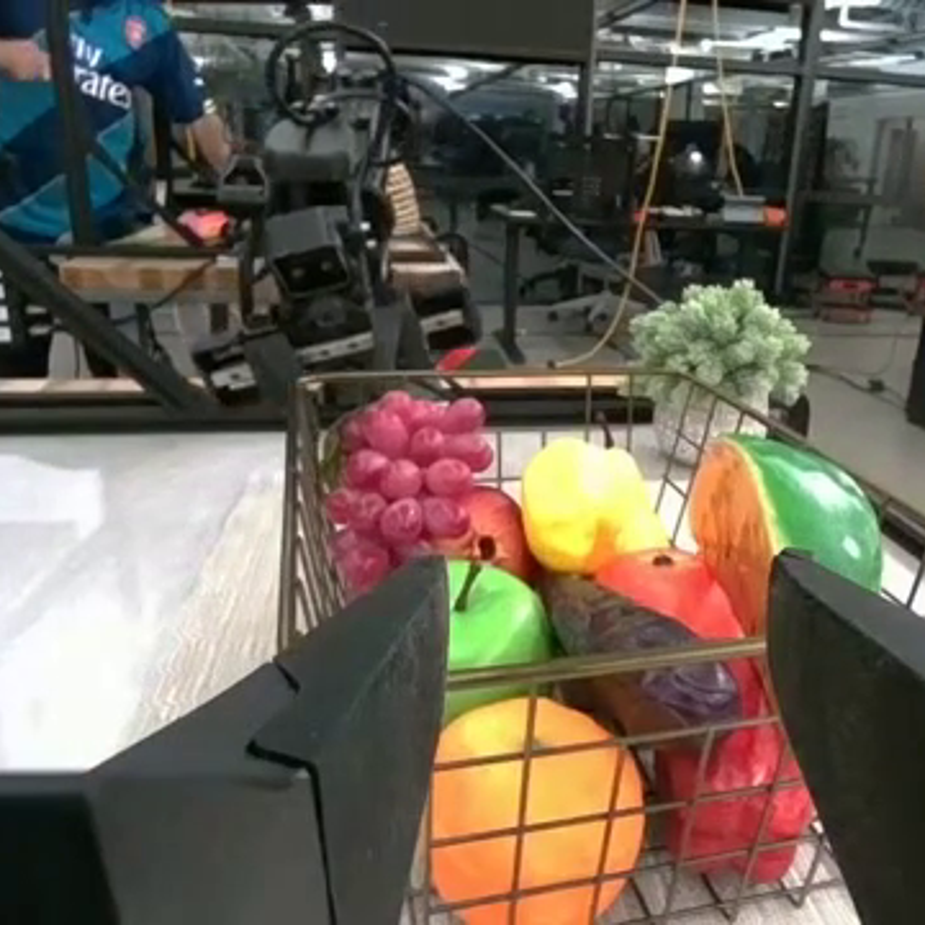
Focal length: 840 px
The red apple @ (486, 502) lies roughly 28.8 cm from the fingertips.
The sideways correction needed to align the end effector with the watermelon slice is 6.9 cm to the right.
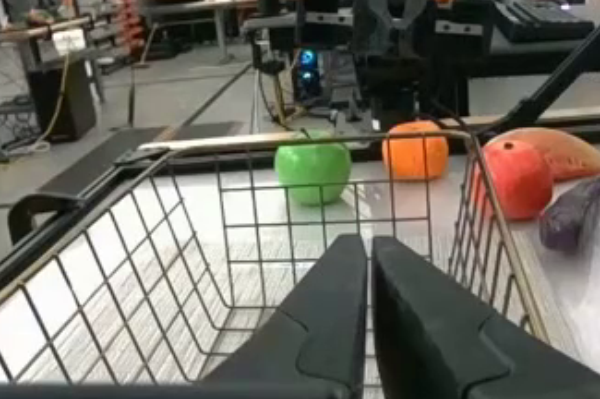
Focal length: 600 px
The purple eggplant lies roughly 41.1 cm from the fingertips.
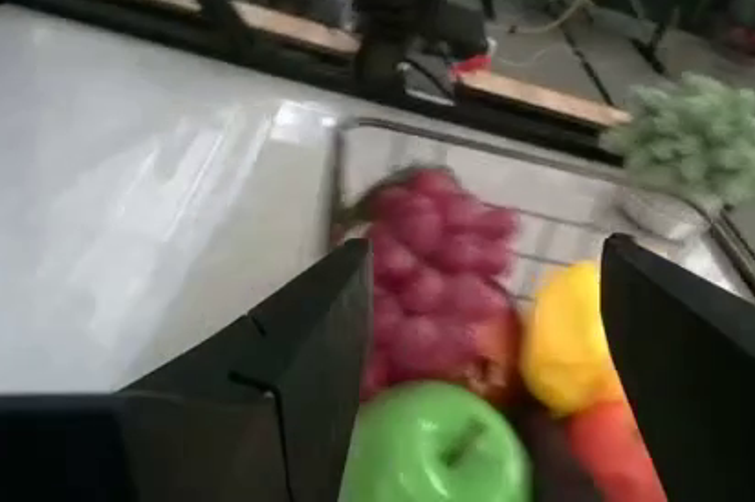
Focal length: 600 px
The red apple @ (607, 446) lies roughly 18.3 cm from the fingertips.
